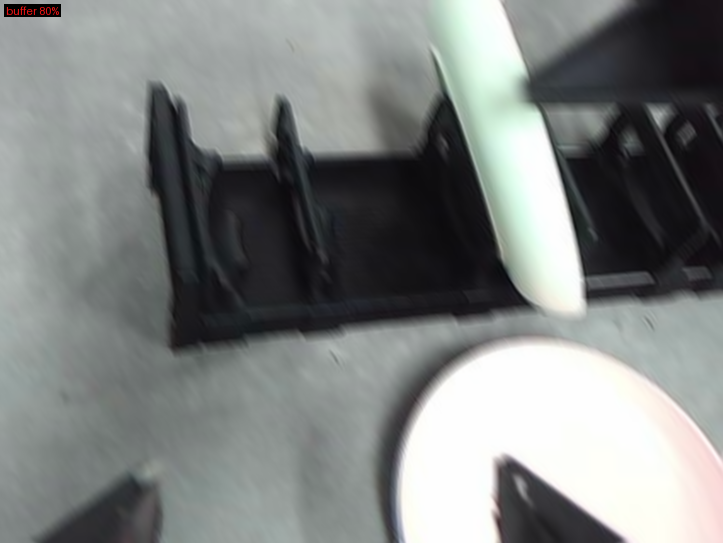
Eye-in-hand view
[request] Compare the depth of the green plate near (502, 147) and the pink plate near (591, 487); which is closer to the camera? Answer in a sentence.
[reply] Of the green plate near (502, 147) and the pink plate near (591, 487), the shallower in depth is the green plate.
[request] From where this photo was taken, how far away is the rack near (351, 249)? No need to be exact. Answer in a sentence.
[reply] The photo places the rack near (351, 249) at a depth of 468 millimetres.
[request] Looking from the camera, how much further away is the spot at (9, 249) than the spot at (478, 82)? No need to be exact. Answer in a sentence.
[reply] How much farther the spot at (9, 249) is than the spot at (478, 82) from the camera: 82 millimetres.
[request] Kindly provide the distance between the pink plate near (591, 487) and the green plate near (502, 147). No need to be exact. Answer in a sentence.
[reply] Going straight from the pink plate near (591, 487) to the green plate near (502, 147) covers 214 millimetres.
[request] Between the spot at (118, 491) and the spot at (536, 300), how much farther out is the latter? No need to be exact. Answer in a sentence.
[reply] The depth of the spot at (536, 300) exceeds that of the spot at (118, 491) by 267 millimetres.
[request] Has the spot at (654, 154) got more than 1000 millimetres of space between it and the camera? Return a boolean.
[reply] False
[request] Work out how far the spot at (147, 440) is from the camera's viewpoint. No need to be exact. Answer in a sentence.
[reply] From the viewpoint of this photo, the spot at (147, 440) is 387 millimetres away.
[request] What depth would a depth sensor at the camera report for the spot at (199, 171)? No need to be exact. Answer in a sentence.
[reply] From where the picture was taken, the spot at (199, 171) is about 439 millimetres away.
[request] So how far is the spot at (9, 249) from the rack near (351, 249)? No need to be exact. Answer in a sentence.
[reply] The direct distance between the spot at (9, 249) and the rack near (351, 249) works out to 194 millimetres.
